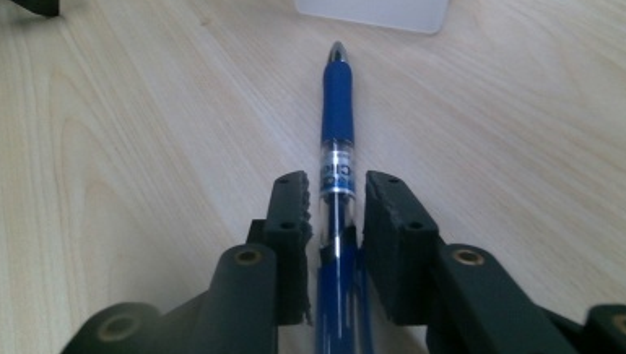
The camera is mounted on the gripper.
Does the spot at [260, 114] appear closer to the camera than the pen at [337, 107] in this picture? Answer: nope
